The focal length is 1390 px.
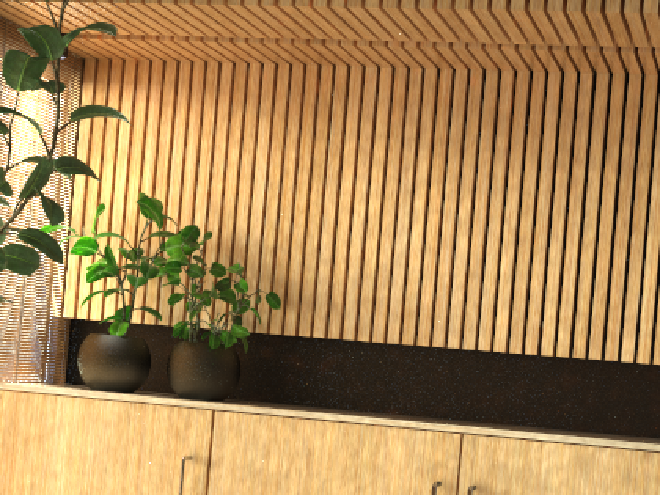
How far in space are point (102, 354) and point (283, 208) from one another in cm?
121

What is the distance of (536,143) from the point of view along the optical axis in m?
7.05

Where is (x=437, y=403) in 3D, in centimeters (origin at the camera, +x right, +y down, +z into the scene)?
(56, 81, 725)

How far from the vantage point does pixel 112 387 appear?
281 inches

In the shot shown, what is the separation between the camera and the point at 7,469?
705 centimetres

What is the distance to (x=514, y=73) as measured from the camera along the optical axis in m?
7.15

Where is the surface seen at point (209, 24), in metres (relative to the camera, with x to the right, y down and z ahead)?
(-0.56, -1.05, 6.78)

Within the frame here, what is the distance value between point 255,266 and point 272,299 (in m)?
0.27

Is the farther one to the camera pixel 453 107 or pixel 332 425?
pixel 453 107

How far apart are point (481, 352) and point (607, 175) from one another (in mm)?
1119

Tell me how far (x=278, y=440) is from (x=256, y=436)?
0.38 feet

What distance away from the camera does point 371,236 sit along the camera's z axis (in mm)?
7251

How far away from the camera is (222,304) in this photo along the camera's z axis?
7452 mm

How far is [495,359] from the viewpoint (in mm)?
7188

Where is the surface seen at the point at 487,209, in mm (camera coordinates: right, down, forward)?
(807, -191, 7128)

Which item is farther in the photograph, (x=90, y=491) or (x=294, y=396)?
(x=294, y=396)

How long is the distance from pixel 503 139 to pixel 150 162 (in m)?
1.93

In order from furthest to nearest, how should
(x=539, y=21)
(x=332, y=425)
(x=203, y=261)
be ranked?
(x=203, y=261), (x=332, y=425), (x=539, y=21)

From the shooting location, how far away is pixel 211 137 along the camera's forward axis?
7.57 metres

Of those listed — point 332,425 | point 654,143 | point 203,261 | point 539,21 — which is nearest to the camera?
point 539,21

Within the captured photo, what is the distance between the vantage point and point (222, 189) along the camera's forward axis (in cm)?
753

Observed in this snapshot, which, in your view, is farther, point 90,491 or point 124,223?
point 124,223

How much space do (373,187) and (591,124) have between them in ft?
3.83
